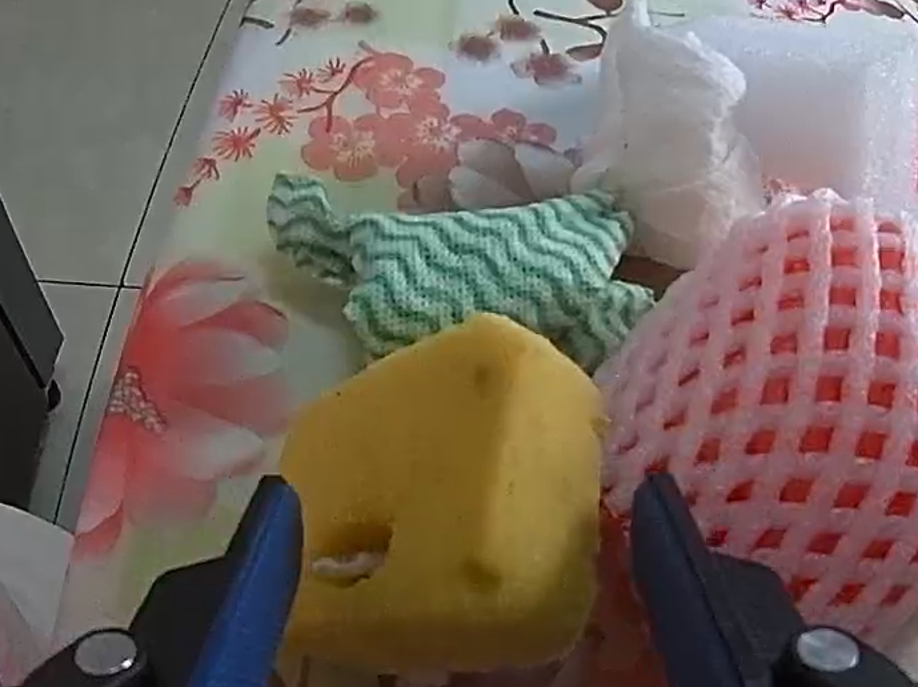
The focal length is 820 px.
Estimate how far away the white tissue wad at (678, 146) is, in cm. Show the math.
Physical size ≈ 5.4 cm
Edge pixels: (653, 258), (702, 42)
Apparent size = sqrt((702 - 653)^2 + (258 - 42)^2) = 221 px
Depth = focal length * physical size / apparent size = 820 * 5.4 / 221 = 20.0 cm
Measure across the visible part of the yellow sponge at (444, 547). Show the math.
Physical size ≈ 5.2 cm
Edge pixels: (440, 331), (447, 668)
Apparent size = sqrt((447 - 440)^2 + (668 - 331)^2) = 337 px
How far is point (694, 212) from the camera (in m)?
0.190
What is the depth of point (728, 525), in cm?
12.3
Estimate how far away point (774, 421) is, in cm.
12.5
